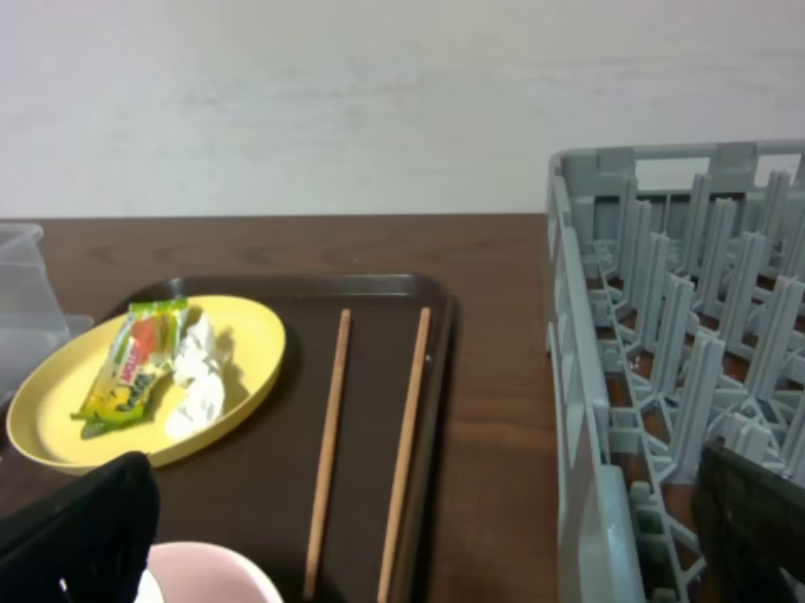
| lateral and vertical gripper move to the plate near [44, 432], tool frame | left 24.5 cm, down 15.7 cm |
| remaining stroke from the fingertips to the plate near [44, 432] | 21.3 cm |
